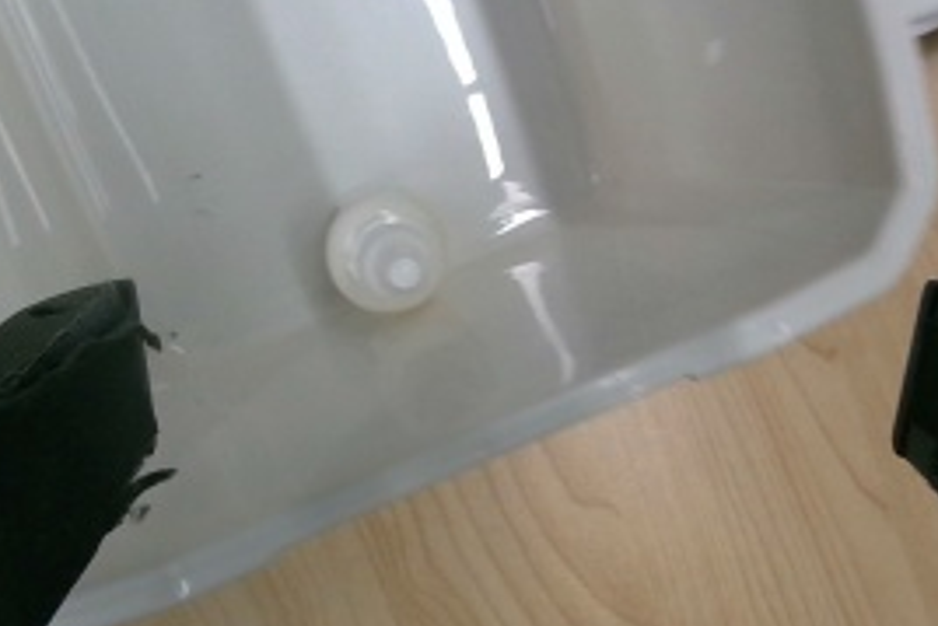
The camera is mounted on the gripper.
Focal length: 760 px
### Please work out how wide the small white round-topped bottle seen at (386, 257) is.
approximately 0.035 m

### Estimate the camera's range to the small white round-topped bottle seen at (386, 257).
approximately 0.234 m

